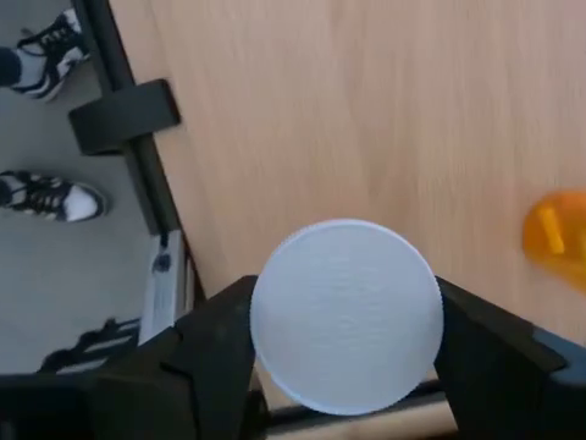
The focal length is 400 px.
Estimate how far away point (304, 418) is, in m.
0.20
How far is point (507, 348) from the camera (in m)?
0.07
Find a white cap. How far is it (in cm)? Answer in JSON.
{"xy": [347, 303], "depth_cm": 9.3}
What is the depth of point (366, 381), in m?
0.09
